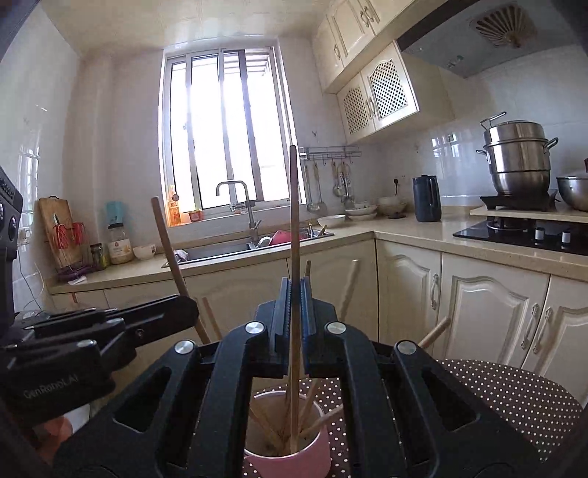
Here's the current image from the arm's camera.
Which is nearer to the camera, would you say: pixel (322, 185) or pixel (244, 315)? pixel (244, 315)
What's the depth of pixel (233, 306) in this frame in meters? 0.85 metres
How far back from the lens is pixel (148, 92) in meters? 1.12 metres
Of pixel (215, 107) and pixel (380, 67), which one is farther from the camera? pixel (215, 107)
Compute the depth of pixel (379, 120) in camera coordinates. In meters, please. 1.15 metres
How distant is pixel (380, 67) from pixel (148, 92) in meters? 1.50 metres
